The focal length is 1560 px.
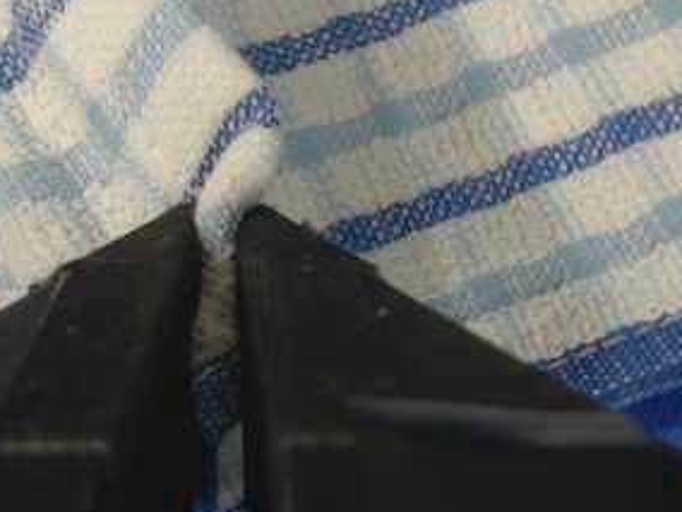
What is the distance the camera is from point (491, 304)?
0.210m

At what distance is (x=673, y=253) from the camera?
21.3cm

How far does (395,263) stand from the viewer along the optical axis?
21.2cm

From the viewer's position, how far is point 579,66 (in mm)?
220

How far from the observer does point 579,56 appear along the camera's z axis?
0.723 ft

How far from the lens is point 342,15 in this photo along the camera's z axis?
0.222 meters

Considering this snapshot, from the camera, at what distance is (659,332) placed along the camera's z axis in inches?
8.28

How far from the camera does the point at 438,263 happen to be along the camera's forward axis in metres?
0.212

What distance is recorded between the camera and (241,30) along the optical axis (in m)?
0.220
